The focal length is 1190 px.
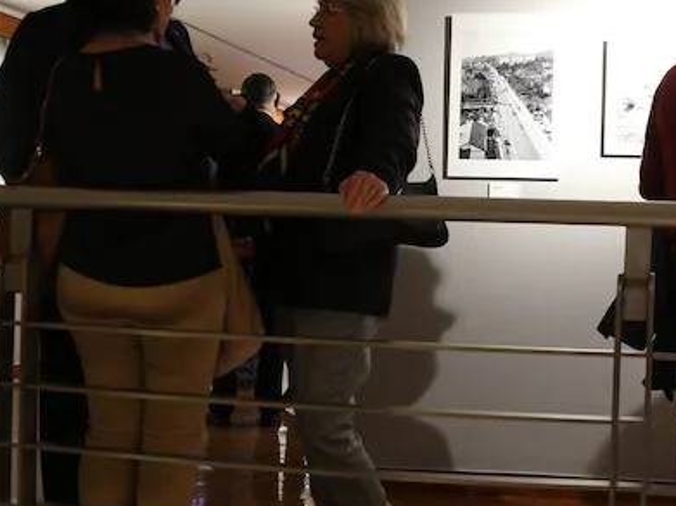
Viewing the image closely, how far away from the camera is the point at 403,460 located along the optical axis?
15.7 ft

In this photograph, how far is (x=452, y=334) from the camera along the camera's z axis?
4768 mm

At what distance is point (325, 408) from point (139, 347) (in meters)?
0.52

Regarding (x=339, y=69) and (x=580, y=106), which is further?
(x=580, y=106)

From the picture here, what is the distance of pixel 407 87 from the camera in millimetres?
2629

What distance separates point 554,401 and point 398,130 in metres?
2.38

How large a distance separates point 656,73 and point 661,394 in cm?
126

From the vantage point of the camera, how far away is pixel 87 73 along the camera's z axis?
8.19 ft

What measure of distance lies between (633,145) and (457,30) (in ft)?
2.77

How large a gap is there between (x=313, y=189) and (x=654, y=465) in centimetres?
241

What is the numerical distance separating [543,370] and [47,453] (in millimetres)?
2266

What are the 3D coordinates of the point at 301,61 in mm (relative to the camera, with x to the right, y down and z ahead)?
(-302, -1666, 10523)

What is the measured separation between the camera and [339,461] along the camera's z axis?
268 cm

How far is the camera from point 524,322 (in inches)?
185

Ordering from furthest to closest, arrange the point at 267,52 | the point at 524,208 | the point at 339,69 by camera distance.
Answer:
1. the point at 267,52
2. the point at 339,69
3. the point at 524,208

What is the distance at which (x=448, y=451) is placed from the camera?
4754 millimetres

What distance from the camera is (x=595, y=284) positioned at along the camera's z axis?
15.2 feet

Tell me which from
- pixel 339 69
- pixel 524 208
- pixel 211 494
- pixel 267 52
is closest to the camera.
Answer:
pixel 524 208

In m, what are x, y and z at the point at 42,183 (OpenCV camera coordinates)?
(-0.62, -0.14, 2.60)

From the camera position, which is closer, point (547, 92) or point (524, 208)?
point (524, 208)

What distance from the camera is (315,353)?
2677mm

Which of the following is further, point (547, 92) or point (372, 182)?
point (547, 92)

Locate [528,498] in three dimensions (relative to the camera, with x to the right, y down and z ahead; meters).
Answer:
(0.72, 0.94, 4.48)
